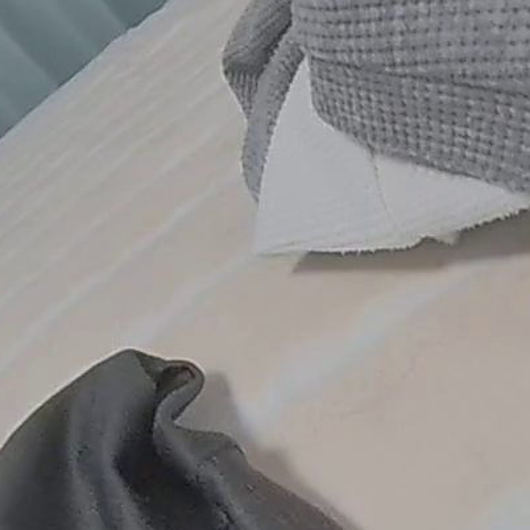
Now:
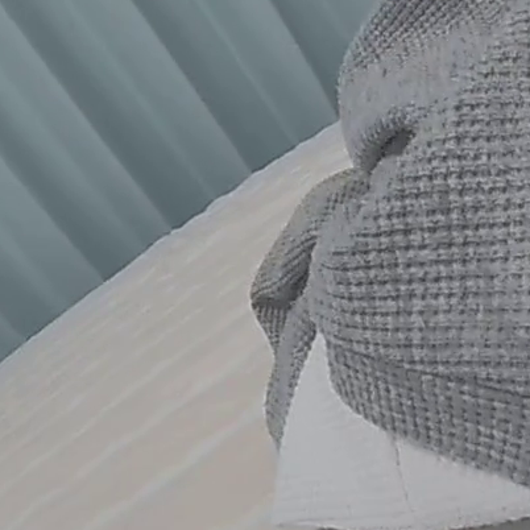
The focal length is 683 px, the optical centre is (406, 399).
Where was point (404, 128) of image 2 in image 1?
out of view
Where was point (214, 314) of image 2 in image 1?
[183, 95]
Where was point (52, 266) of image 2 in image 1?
[4, 78]
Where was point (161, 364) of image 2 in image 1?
[130, 148]
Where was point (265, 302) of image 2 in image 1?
[238, 68]
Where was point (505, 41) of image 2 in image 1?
out of view
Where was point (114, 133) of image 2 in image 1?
out of view
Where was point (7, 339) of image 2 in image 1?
out of view
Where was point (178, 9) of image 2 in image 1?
out of view
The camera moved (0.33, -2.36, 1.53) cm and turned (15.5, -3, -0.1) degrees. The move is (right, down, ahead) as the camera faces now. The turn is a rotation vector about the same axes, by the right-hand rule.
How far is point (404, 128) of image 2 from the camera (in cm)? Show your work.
Same point in image 1: out of view, so can't triangulate
Depth by eye ≈ 15.1 cm
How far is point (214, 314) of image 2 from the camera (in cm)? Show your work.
Same point in image 1: (183, 95)
Lens distortion: too large to triangulate
Depth by eye ≈ 45.2 cm
